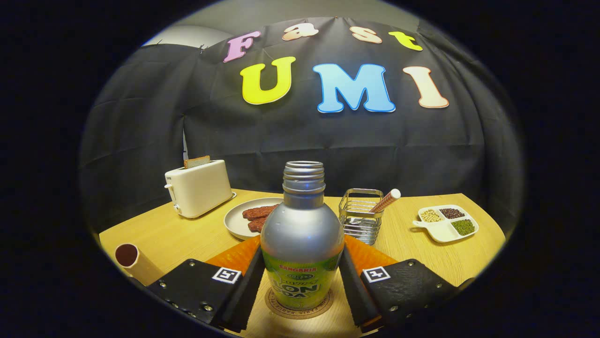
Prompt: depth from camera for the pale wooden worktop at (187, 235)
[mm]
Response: about 266 mm

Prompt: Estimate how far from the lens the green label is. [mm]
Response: about 91 mm

